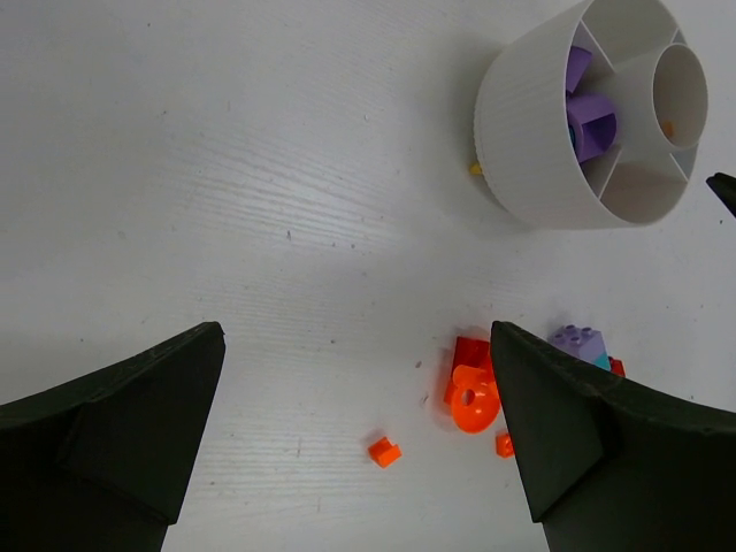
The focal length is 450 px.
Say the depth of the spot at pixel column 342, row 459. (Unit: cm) I'd estimate 29.8cm.
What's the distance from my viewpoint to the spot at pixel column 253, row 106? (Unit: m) Estimated at 0.259m.
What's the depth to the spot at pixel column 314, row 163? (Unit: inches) The depth is 11.0in.
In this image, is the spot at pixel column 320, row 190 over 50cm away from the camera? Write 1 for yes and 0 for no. 0
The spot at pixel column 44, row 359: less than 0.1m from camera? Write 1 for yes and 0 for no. 0
